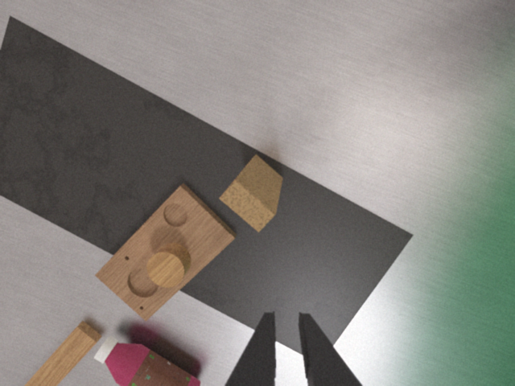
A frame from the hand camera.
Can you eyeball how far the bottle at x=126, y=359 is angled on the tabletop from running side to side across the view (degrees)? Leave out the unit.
33

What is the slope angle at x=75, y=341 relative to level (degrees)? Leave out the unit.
0

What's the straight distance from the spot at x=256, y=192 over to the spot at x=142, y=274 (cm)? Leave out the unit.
24

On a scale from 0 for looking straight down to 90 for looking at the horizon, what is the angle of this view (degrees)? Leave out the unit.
16

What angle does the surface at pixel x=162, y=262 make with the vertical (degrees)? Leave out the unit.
90

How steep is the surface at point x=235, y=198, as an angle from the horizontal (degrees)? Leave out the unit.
0

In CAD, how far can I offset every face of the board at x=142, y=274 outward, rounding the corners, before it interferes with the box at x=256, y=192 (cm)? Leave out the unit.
6

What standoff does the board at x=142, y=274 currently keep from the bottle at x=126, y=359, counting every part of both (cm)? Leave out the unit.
3

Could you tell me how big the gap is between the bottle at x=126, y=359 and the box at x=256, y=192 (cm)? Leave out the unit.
26

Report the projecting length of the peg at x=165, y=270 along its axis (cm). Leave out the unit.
3

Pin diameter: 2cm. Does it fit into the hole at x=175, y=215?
Yes

